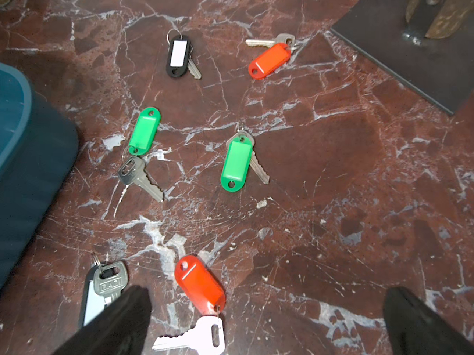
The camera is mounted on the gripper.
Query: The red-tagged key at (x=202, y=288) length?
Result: about 1.9 inches
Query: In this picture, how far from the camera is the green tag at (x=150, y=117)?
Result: about 9.7 inches
